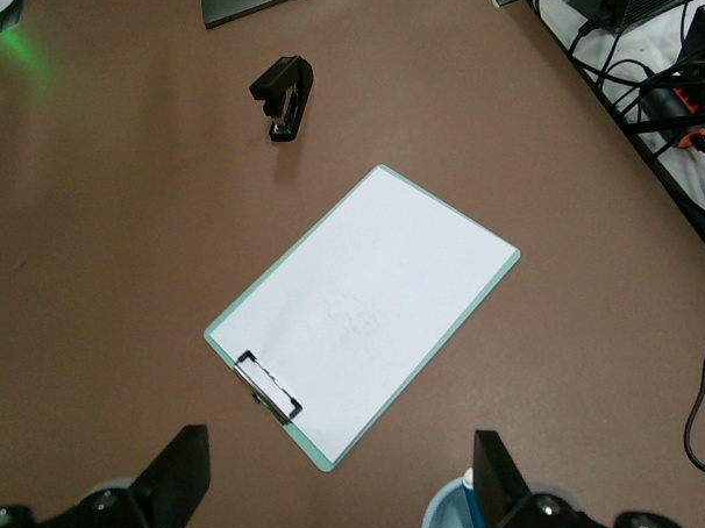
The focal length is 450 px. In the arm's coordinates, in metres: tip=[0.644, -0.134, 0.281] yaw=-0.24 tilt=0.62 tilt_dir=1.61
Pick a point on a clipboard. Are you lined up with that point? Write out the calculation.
Clipboard: pixel (334, 330)
Where the gripper would land if it went straight down: (423, 478)
Gap right in the image ≈ -0.088 m
Gap up in the image ≈ 0.152 m
Image right, in the arm's axes = (cos(yaw), sin(yaw)) = (cos(-0.24), sin(-0.24)) = (0.971, -0.238)
Image up, in the arm's axes = (-sin(yaw), cos(yaw)) = (0.238, 0.971)
Move = gap right · image right + gap up · image up = -0.088 · (0.971, -0.238) + 0.152 · (0.238, 0.971) = (-0.049, 0.169) m
New position = tip + move = (0.644, -0.134) + (-0.049, 0.169) = (0.595, 0.035) m
Length of the move = √((-0.049)² + 0.169²) = 0.176 m
Lined up (within 0.02 m)? 0.176 ≥ 0.02, so no
